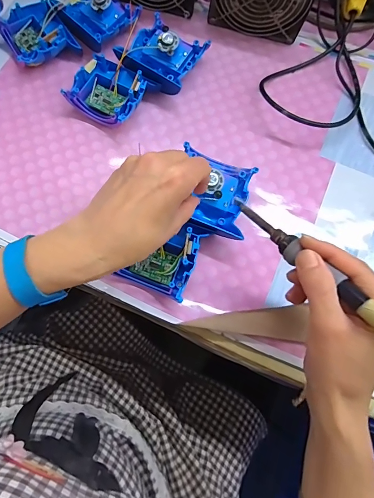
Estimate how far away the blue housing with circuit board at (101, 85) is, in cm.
40.4
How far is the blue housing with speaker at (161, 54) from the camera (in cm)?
41.7
